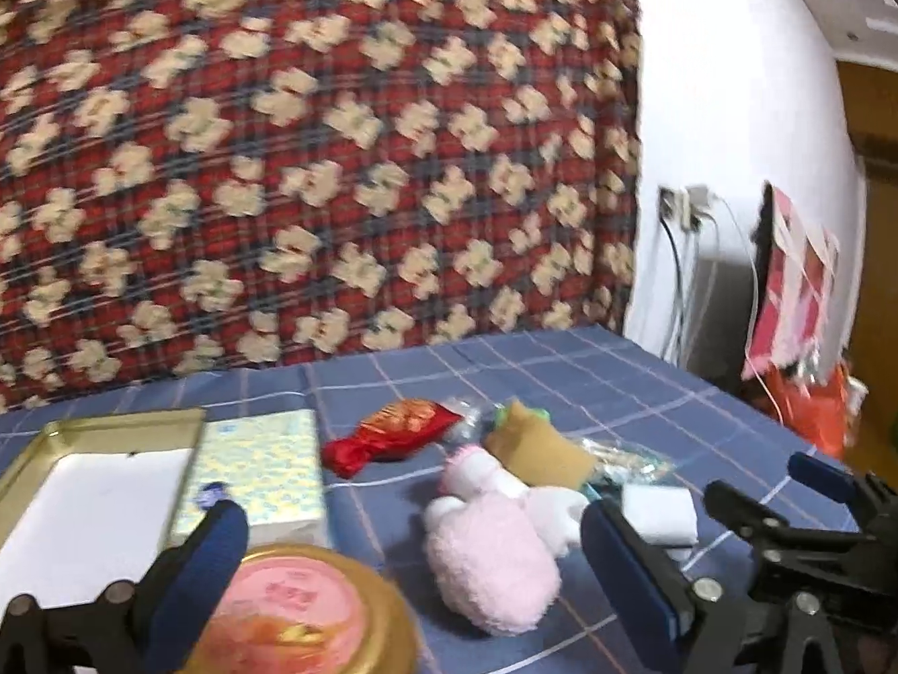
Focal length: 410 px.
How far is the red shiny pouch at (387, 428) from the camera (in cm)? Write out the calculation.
Real span ~ 4.6 cm
Opposite edges: (378, 411), (403, 459)
Span in the image = sqrt((403 - 378)**2 + (459 - 411)**2) = 54 px
Depth = focal length * real span / span in the image = 410 * 4.6 / 54 = 34.9 cm
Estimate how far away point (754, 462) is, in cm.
32.2
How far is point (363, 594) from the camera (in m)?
0.170
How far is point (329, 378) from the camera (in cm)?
51.3
